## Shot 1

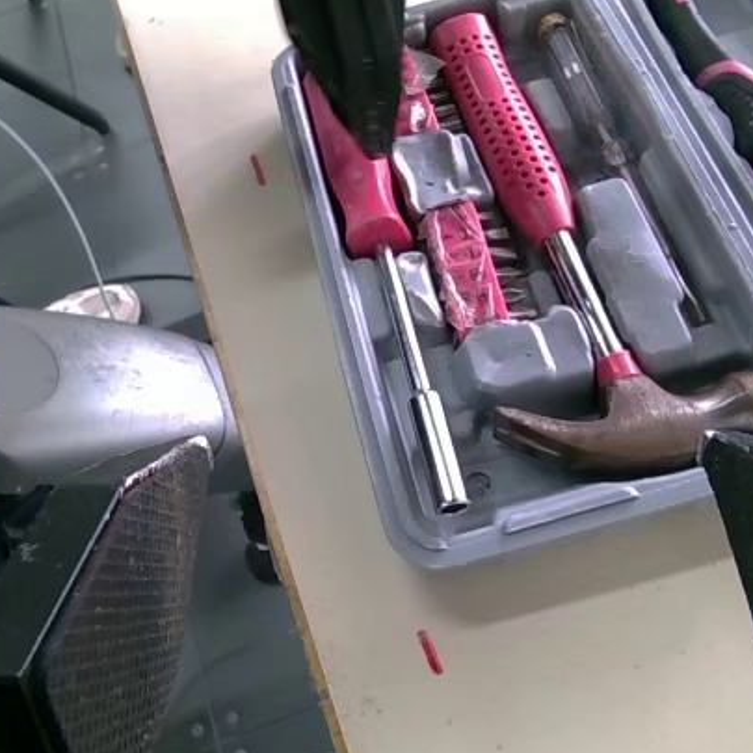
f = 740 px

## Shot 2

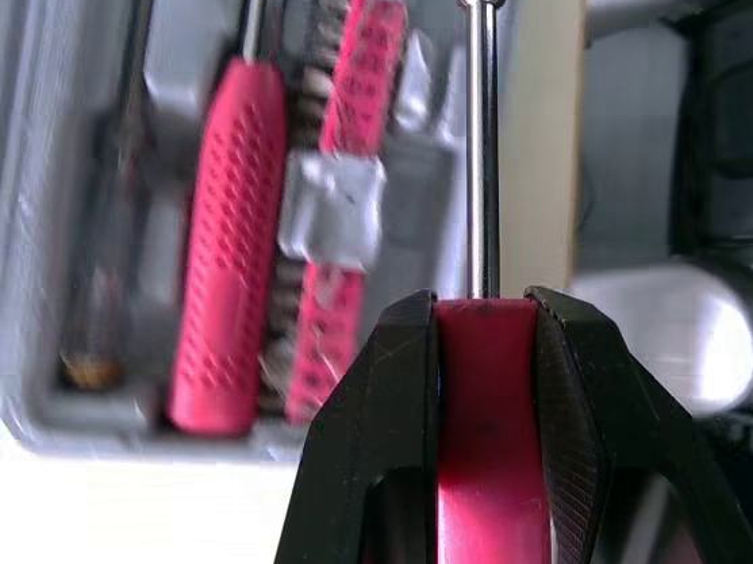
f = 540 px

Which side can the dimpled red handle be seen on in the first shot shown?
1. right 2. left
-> 1
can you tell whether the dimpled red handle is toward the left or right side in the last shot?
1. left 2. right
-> 1
